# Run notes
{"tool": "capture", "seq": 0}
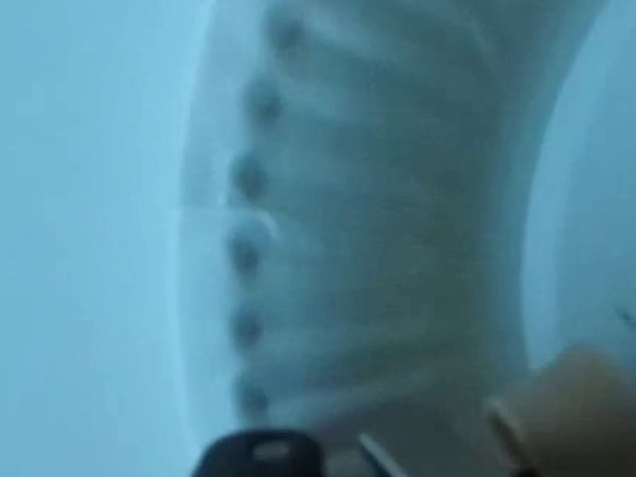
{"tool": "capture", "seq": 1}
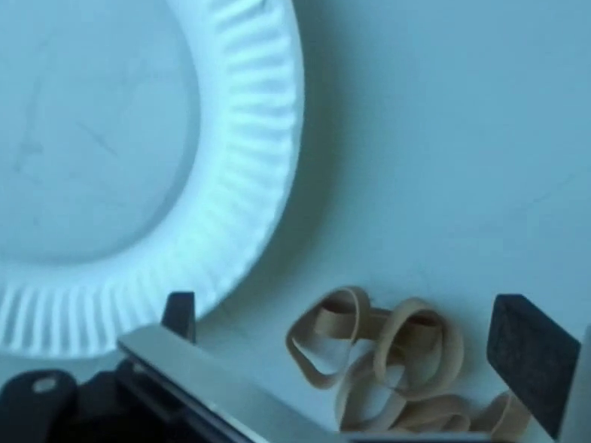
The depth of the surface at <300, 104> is 22.4 cm.
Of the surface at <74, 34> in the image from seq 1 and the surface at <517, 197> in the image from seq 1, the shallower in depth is the surface at <74, 34> in the image from seq 1.
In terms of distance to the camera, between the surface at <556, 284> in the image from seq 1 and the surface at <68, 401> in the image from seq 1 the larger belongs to the surface at <556, 284> in the image from seq 1.
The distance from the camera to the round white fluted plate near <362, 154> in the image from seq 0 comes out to 14.9 cm.
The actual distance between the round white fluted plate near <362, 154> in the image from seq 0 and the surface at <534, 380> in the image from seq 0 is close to 3.7 cm.
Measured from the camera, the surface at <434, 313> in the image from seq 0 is 15.4 cm away.
